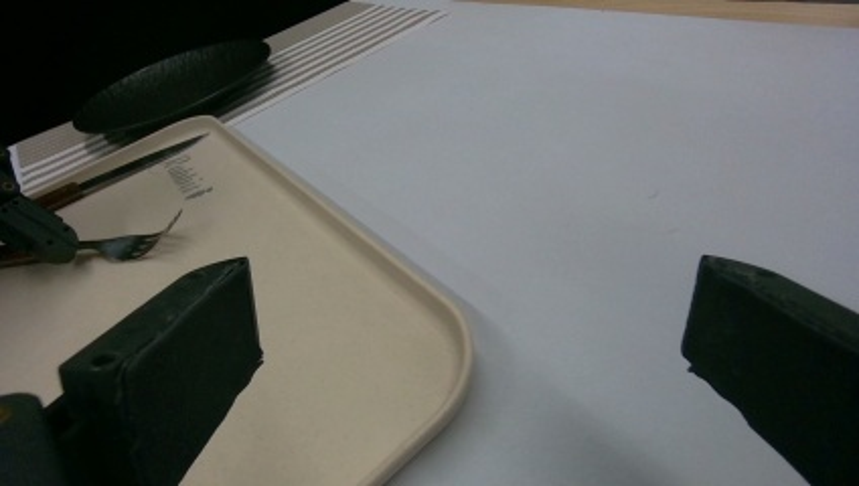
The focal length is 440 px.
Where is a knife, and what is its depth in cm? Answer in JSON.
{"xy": [69, 193], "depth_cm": 34.0}
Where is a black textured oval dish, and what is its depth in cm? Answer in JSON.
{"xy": [169, 92], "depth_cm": 48.2}
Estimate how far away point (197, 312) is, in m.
0.070
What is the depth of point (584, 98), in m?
0.293
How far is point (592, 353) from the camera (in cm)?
15.4
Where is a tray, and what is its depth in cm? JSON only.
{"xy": [353, 395], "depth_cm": 16.0}
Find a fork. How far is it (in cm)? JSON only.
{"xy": [120, 248], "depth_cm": 26.5}
